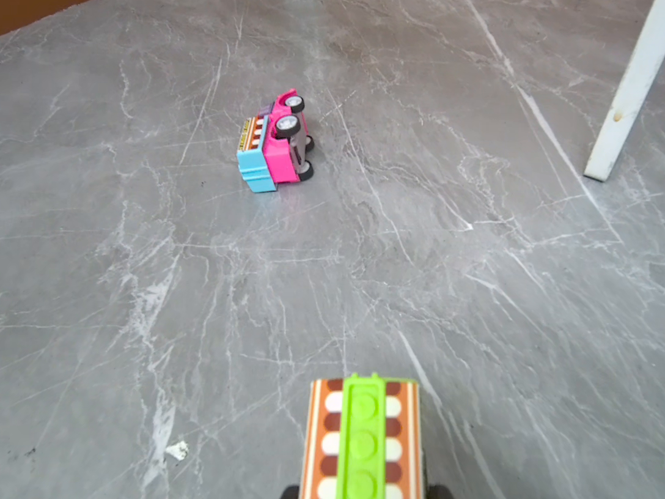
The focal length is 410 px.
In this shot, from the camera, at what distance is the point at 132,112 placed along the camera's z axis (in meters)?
0.293

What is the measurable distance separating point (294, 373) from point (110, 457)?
6.9 cm

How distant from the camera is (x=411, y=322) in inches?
6.66

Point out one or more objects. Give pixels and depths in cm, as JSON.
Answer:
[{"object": "pink toy car", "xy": [273, 142], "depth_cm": 21.4}]

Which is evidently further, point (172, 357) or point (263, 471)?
point (172, 357)

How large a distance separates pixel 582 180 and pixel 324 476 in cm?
20.6

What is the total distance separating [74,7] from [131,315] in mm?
368

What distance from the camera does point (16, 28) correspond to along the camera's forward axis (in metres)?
0.406

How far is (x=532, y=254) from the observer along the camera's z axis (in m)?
0.184

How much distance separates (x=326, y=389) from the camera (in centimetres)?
8.5

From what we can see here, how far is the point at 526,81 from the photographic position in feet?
0.905

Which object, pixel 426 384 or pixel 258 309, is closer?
pixel 426 384

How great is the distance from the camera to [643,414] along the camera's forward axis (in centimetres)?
13.5

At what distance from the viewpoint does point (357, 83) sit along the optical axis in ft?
0.956

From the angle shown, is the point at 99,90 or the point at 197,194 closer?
the point at 197,194

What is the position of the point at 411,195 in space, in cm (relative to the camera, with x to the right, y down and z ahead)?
(4.2, -2.7, 21.7)

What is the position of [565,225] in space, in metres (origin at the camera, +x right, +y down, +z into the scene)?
(0.114, -0.011, 0.193)

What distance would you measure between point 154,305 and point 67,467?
0.211ft
